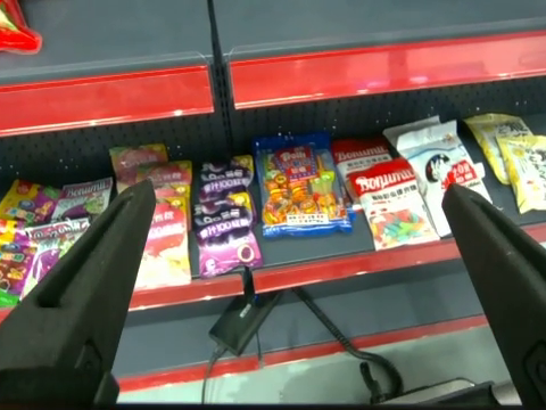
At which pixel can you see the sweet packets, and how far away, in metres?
[394, 205], 0.681 metres

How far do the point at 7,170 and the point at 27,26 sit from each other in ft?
1.712

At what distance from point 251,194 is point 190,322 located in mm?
436

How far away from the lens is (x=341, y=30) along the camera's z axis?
337 millimetres

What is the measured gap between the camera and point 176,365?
90.5 cm

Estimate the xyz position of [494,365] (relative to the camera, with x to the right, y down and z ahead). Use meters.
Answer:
(0.610, 0.441, 1.007)

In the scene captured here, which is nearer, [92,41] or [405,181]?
[92,41]

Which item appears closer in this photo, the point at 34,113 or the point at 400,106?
the point at 34,113

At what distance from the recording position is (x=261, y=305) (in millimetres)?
963

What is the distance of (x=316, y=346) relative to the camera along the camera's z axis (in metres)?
0.952

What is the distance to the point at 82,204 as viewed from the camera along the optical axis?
726 mm

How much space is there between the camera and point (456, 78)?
348 millimetres

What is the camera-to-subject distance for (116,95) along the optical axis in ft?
1.043

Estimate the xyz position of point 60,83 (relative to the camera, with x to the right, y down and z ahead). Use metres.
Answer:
(-0.177, -0.101, 0.310)

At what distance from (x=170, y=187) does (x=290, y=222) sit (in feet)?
0.809

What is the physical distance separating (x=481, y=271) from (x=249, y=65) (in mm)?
267

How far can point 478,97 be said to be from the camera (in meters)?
0.804

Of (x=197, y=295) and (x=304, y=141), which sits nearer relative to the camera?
(x=197, y=295)
